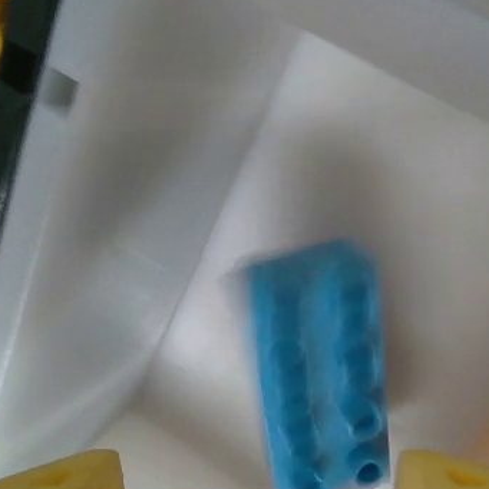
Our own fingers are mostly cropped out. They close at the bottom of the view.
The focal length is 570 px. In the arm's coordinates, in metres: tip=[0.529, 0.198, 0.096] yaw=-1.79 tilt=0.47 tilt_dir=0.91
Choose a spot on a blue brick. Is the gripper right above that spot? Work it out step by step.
Blue brick: at (317, 389)
Where the gripper would land: (334, 375)
Offset right in the image ≈ -0.004 m
Offset up in the image ≈ -0.004 m
Image right, in the arm's axes = (cos(yaw), sin(yaw)) = (cos(-1.79), sin(-1.79)) = (-0.217, -0.976)
Image up, in the arm's axes = (-sin(yaw), cos(yaw)) = (0.976, -0.217)
Move = offset right × image right + offset up × image up = -0.004 × (-0.217, -0.976) + (-0.004) × (0.976, -0.217) = (-0.003, 0.005) m
New position = tip + move = (0.529, 0.198) + (-0.003, 0.005) = (0.526, 0.203) m
Length of the move = √((-0.003)² + 0.005²) = 0.006 m
Lined up (within 0.02 m)? 0.006 < 0.02, so yes
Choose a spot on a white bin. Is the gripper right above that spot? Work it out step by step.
White bin: at (472, 145)
Where the gripper would land: (334, 375)
Offset right in the image ≈ 0.022 m
Offset up in the image ≈ 0.051 m
Image right, in the arm's axes = (cos(yaw), sin(yaw)) = (cos(-1.79), sin(-1.79)) = (-0.217, -0.976)
Image up, in the arm's axes = (-sin(yaw), cos(yaw)) = (0.976, -0.217)
Move = offset right × image right + offset up × image up = 0.022 × (-0.217, -0.976) + 0.051 × (0.976, -0.217) = (0.045, -0.033) m
New position = tip + move = (0.529, 0.198) + (0.045, -0.033) = (0.574, 0.165) m
Length of the move = √(0.045² + (-0.033)²) = 0.056 m
Lined up (within 0.02 m)? 0.056 ≥ 0.02, so no
